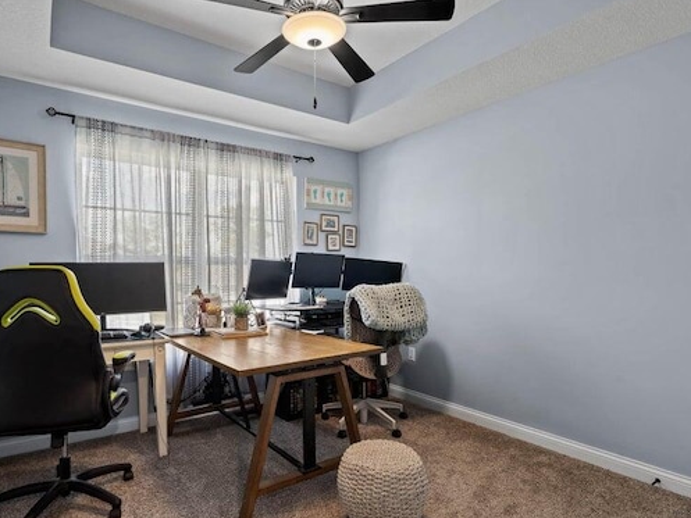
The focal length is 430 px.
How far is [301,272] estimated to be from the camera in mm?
3756

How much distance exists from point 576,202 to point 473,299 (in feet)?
3.42

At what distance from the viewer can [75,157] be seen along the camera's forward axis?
2910 millimetres

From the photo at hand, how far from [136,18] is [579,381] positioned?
11.9 feet

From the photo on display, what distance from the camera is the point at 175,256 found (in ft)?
10.8

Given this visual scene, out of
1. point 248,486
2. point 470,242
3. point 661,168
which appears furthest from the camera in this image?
point 470,242

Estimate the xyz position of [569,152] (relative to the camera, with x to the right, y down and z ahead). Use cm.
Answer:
(146, -70, 291)

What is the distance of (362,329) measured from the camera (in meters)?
3.19

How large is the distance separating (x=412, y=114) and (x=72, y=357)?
115 inches

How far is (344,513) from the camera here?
80.6 inches

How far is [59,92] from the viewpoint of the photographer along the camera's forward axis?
2873 mm

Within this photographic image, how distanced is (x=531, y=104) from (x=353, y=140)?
1632 mm

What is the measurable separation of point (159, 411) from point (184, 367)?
47 centimetres

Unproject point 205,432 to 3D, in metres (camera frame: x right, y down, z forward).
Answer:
(-1.02, 1.25, 3.00)

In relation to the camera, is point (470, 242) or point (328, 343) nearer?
point (328, 343)

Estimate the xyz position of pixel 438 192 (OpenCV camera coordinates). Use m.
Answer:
(0.80, -0.57, 3.78)

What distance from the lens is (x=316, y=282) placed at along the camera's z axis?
151 inches

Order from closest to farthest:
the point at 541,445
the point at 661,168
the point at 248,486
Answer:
the point at 248,486 → the point at 661,168 → the point at 541,445

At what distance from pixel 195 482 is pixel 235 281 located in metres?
1.70

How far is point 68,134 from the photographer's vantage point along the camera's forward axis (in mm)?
2892

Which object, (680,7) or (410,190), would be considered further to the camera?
(410,190)

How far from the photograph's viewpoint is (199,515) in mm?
1990
